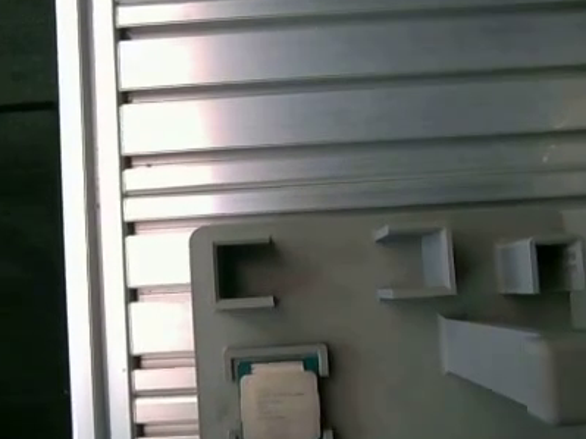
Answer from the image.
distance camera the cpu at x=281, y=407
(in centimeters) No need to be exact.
31 cm.
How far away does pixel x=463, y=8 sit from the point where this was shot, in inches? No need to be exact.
14 in.
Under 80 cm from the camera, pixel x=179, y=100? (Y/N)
Y.
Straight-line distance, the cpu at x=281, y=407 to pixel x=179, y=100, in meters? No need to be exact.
0.19 m.
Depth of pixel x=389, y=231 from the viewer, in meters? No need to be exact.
0.30 m.
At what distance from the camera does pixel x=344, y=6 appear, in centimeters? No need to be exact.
36 cm.
